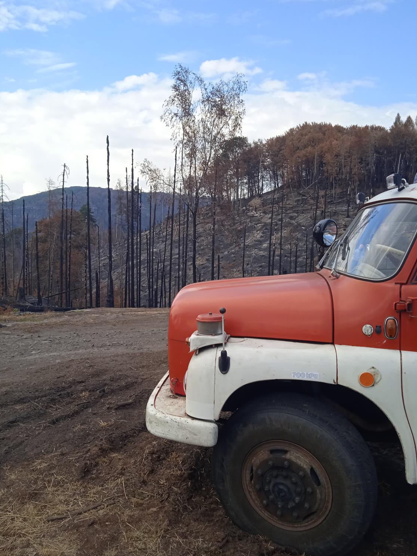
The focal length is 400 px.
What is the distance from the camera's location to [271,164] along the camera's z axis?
66.4m

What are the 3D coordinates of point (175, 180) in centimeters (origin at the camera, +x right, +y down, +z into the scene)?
(-232, -677, 2797)

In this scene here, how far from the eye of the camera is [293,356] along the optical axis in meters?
2.58

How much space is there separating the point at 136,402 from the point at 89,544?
110 inches

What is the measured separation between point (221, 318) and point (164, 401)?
91cm

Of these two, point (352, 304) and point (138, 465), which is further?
point (138, 465)

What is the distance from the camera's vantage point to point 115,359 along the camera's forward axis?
7.98 meters

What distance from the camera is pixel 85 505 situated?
324 cm

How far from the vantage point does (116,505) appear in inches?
126

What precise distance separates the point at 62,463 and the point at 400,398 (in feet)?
10.5

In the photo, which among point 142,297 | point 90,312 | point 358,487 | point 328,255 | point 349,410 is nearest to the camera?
point 358,487

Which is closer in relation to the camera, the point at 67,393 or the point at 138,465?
the point at 138,465

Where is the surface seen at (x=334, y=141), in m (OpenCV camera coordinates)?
(18.15, -19.64, 57.96)

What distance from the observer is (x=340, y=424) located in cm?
257

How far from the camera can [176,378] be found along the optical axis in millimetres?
3328

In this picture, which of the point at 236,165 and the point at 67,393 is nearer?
the point at 67,393

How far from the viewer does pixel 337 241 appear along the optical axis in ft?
12.2

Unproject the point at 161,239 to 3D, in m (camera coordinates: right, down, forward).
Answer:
(-6.67, -5.47, 57.19)

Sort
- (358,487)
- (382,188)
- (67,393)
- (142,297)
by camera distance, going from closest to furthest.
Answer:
(358,487) < (67,393) < (142,297) < (382,188)

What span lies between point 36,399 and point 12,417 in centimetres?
62

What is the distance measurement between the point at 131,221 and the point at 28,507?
3025 centimetres

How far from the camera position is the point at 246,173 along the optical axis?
68.5 metres

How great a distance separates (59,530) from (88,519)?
0.68 feet
